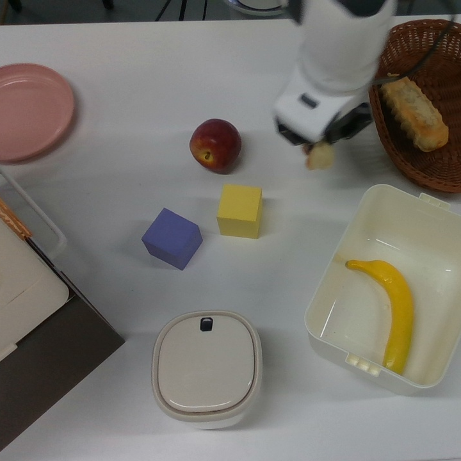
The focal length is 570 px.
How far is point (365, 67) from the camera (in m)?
0.584
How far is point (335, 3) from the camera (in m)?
0.511
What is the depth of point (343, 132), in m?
0.805
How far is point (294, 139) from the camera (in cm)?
78.5
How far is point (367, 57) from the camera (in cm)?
56.6
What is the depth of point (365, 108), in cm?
77.0
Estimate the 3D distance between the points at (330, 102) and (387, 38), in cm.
9.9
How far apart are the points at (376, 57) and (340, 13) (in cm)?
8.0
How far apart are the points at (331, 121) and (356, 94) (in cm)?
4.0
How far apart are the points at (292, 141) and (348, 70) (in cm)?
22.0
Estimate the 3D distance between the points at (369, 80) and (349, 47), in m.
0.083
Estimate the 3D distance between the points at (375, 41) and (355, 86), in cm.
7.6
